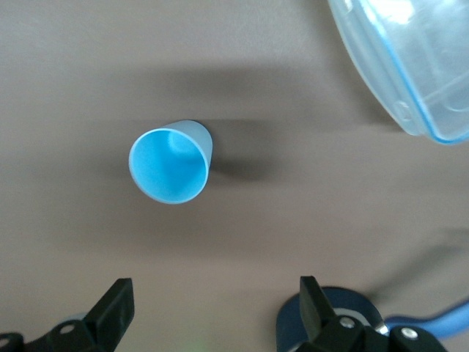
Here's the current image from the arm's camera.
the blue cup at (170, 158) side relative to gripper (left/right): left
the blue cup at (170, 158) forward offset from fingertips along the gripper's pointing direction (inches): 7.2
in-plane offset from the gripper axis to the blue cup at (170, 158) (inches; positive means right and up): -2.6, 2.4
